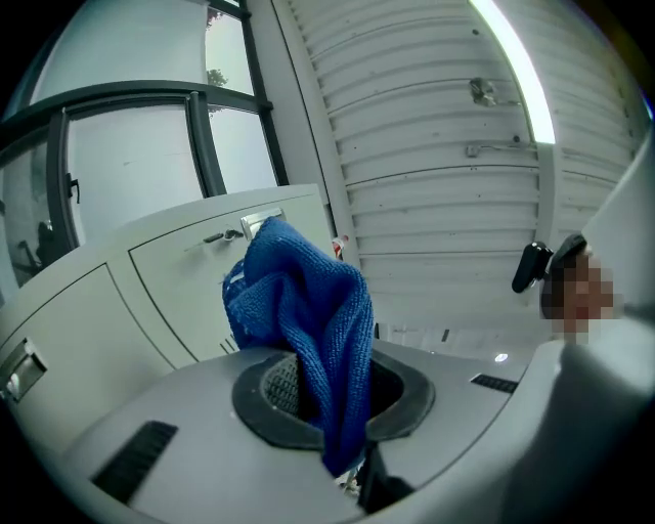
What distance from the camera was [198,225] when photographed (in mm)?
174

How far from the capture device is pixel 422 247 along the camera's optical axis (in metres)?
1.308

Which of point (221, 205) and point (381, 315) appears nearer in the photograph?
point (221, 205)

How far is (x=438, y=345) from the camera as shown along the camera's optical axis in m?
3.696

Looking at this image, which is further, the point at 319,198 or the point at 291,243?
the point at 319,198

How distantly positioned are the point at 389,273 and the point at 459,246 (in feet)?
2.409

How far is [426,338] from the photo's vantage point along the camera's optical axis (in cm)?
381.7

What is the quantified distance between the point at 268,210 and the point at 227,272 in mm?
141

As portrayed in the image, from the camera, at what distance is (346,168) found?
132.0 centimetres

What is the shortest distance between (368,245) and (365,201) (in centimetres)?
44.6

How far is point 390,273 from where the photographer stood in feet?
5.191

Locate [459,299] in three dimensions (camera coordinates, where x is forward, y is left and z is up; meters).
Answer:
(1.301, -1.357, -0.422)

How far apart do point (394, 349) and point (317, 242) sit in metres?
0.371

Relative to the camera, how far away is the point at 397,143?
1028 mm

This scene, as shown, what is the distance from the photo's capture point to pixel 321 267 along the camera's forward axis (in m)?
0.087

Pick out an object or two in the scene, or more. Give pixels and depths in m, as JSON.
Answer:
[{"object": "cloth", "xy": [306, 306], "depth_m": 0.092}]

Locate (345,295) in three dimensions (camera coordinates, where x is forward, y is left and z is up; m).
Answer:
(0.086, -0.010, -0.021)
